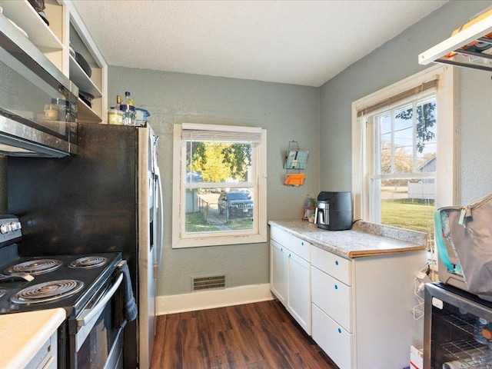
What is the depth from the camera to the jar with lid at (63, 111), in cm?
132.8
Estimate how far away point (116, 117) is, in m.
1.75
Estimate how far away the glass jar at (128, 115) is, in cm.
181.8
